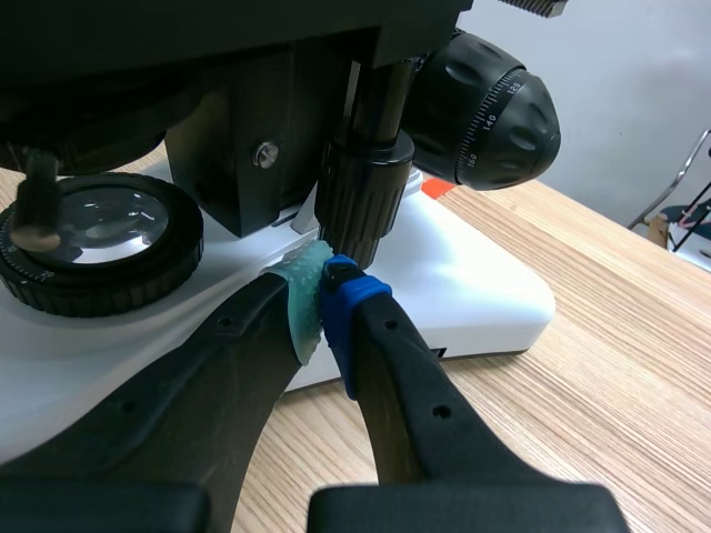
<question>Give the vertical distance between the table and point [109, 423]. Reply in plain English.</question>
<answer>Measured up from the table, point [109, 423] is at 5.0 inches.</answer>
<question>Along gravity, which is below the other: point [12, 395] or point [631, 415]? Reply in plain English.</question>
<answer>The one that's lower is point [631, 415].</answer>
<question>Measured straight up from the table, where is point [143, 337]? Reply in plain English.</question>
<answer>Point [143, 337] is 2.6 inches above the table.</answer>
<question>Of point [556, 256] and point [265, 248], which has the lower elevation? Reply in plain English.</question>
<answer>The one that's lower is point [556, 256].</answer>
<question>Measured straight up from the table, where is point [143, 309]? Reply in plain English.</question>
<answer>Point [143, 309] is 2.8 inches above the table.</answer>
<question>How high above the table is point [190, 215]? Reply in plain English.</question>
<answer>Point [190, 215] is 3.3 inches above the table.</answer>
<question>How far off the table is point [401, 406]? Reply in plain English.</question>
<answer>Point [401, 406] is 5.2 inches above the table.</answer>
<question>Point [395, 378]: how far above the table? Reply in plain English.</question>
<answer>Point [395, 378] is 5.1 inches above the table.</answer>
